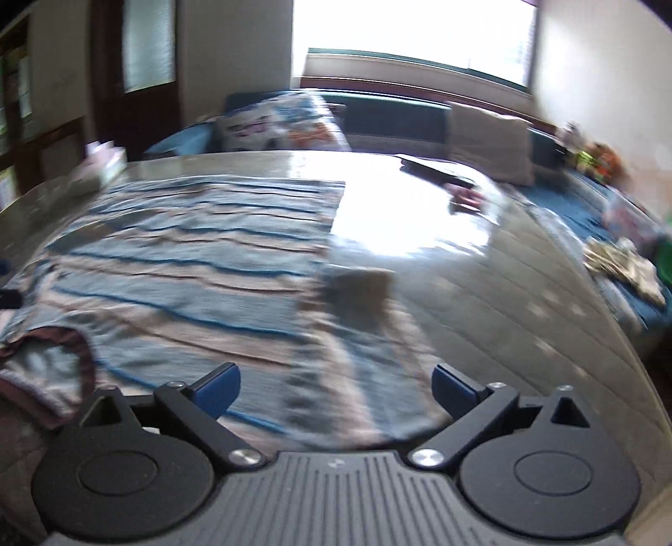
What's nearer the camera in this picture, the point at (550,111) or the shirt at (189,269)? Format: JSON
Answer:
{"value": "shirt at (189,269)"}
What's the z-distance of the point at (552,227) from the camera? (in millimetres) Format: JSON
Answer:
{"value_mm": 1207}
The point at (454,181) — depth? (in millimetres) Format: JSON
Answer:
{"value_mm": 498}
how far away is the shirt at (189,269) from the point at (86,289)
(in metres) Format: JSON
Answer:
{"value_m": 0.12}
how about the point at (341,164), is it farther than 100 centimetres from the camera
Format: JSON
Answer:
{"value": false}
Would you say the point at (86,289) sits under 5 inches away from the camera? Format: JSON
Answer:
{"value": false}
